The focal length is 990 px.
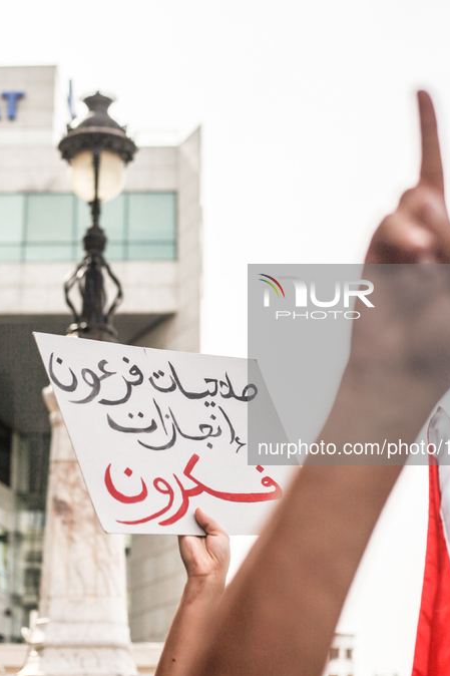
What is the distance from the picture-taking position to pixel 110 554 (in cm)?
627

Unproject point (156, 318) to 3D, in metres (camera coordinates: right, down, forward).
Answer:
(-1.92, -0.55, 28.10)

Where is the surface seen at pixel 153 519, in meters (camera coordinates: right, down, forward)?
(-0.15, 0.37, 2.04)

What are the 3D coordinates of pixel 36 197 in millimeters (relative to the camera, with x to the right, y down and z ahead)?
(-5383, -4022, 28664)

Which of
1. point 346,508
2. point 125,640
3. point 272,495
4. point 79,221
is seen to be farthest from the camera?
point 79,221

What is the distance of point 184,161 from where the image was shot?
28.6m

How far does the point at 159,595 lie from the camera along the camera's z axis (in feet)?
85.3

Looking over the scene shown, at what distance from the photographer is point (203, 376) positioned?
238 centimetres

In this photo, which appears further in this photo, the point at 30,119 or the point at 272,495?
the point at 30,119

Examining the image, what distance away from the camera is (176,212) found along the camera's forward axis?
28.3 meters

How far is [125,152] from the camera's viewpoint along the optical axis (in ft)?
20.7

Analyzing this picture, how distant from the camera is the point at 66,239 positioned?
28058mm

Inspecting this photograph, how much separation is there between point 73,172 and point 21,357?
76.0 feet

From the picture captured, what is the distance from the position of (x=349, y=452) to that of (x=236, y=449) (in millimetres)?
1570

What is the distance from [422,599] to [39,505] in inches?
1352

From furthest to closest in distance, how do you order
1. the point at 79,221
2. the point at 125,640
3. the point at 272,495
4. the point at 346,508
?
the point at 79,221 > the point at 125,640 > the point at 272,495 > the point at 346,508

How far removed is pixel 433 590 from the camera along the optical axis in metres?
2.28

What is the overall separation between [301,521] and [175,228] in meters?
27.7

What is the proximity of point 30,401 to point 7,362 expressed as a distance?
3.15 m

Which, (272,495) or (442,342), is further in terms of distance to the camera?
(272,495)

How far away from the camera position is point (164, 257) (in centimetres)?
2798

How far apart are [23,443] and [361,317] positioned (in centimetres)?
3626

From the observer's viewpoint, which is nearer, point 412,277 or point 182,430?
point 412,277
